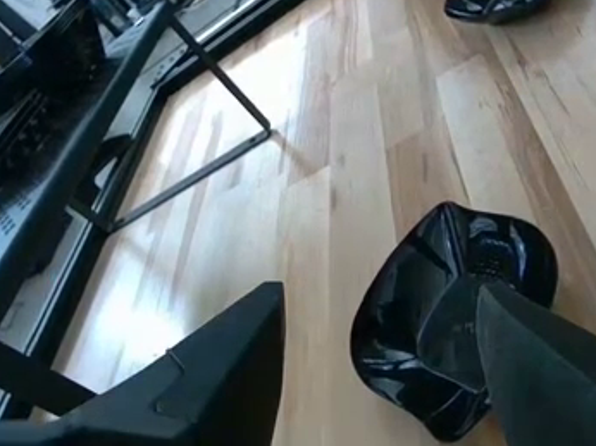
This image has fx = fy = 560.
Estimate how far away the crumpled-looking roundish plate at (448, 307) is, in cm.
22.5
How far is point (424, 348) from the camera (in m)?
0.23
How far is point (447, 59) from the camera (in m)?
0.40
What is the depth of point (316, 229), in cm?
35.4
